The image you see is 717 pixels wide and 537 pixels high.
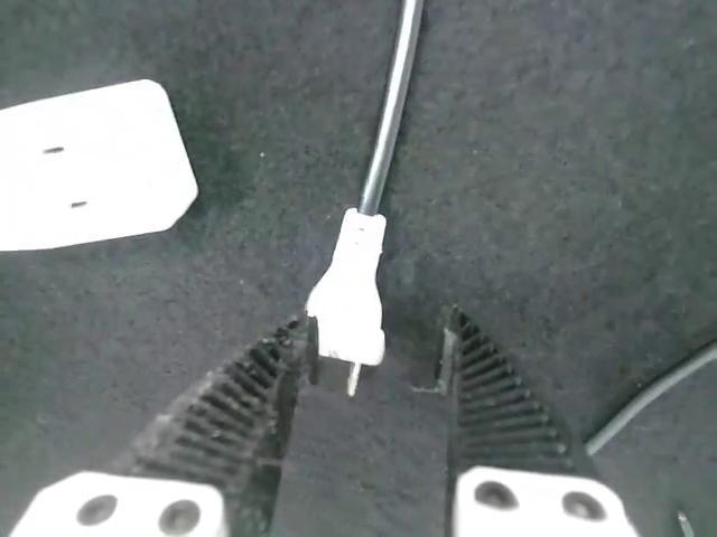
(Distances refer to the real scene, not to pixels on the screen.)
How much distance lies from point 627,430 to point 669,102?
0.318 feet

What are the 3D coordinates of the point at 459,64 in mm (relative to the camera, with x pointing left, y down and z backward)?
(-24, -43, -112)

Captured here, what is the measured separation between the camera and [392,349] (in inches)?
5.69

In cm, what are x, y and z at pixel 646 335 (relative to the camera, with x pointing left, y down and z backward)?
(-8.1, 2.0, -14.1)

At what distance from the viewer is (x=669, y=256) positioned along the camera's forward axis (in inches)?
5.14

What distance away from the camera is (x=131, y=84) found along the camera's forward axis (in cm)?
11.1

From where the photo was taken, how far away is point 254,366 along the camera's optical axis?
0.106m

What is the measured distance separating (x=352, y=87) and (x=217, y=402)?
7.3cm

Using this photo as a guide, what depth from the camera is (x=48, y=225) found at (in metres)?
0.109

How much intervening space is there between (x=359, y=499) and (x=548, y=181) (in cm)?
11.9

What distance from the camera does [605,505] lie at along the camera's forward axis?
0.073 m

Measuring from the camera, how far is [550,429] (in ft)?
0.291

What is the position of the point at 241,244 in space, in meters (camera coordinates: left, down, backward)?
(0.029, -0.004, -0.132)

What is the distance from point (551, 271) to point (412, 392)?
0.053 meters

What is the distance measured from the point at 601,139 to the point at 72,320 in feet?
0.476

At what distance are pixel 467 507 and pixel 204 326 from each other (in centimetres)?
9.3

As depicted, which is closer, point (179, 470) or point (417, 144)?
point (179, 470)

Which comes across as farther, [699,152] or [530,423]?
[699,152]

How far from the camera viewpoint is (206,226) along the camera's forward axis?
0.426 ft

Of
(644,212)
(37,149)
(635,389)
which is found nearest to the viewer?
(37,149)

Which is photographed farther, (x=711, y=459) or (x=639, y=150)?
(x=711, y=459)

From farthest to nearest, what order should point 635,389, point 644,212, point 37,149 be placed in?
1. point 635,389
2. point 644,212
3. point 37,149

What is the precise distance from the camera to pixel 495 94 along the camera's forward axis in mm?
115
